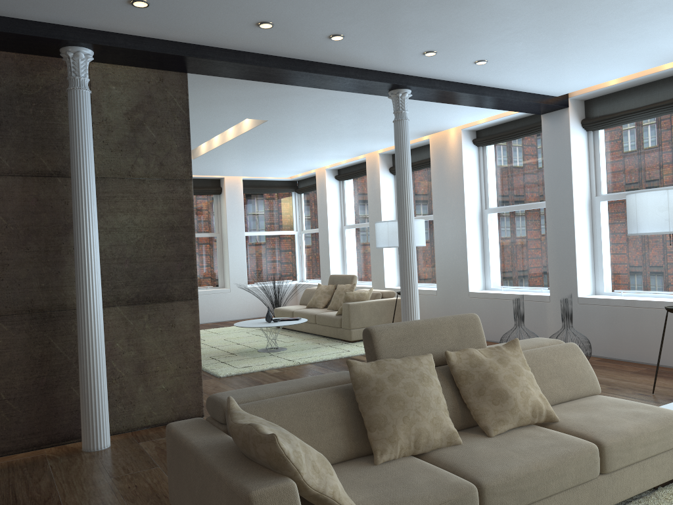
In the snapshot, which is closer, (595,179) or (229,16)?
(229,16)

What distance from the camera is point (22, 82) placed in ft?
14.0

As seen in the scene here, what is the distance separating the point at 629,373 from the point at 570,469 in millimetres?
3608

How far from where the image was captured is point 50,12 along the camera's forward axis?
3819 mm

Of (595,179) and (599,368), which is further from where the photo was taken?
(595,179)

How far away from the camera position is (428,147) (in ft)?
30.8

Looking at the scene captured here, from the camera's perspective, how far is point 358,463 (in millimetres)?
2614

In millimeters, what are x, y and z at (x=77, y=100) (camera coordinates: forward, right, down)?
(4187, -1863, -1093)

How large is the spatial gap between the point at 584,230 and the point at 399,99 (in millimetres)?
2885

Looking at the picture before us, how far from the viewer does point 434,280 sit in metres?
9.49

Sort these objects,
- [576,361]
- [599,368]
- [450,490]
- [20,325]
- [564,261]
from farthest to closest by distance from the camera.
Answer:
[564,261]
[599,368]
[20,325]
[576,361]
[450,490]

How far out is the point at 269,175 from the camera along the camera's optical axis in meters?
12.1

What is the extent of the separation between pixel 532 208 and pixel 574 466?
5505 mm

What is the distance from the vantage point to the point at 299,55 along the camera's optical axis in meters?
4.88

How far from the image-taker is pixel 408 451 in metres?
2.67

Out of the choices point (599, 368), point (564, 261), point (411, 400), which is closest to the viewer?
point (411, 400)

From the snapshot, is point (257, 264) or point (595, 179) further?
point (257, 264)

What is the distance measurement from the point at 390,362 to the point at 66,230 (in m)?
2.85

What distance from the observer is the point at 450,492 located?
232 cm

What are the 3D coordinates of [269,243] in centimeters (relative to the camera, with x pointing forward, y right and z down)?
(1302, -150, -20)

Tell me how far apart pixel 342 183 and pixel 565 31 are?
24.2 ft

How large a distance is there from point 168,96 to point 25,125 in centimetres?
110

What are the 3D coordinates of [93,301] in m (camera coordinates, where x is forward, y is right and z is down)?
(4.20, -1.75, 0.35)
